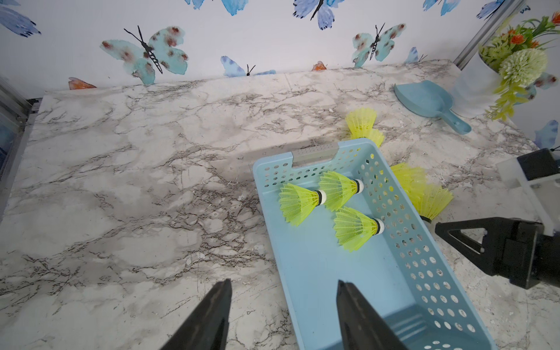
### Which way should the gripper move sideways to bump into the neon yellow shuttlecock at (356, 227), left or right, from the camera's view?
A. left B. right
B.

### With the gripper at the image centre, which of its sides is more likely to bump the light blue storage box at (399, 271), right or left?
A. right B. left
A.

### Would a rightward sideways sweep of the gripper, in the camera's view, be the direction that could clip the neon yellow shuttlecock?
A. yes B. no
A.

